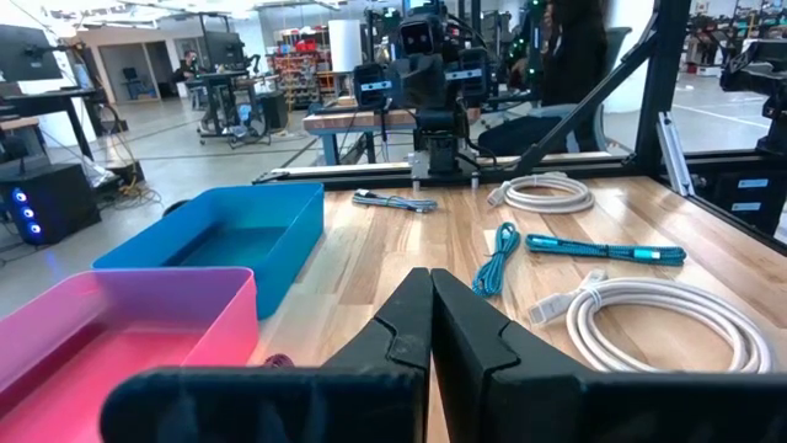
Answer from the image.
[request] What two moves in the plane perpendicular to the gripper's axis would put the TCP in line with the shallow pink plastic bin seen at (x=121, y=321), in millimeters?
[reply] The alignment correction needed for the shallow pink plastic bin seen at (x=121, y=321) in the tool frame is 286 mm to the left and 170 mm down.
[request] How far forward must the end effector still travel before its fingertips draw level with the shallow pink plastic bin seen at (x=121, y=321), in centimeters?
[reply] That'd be 23.9 cm.
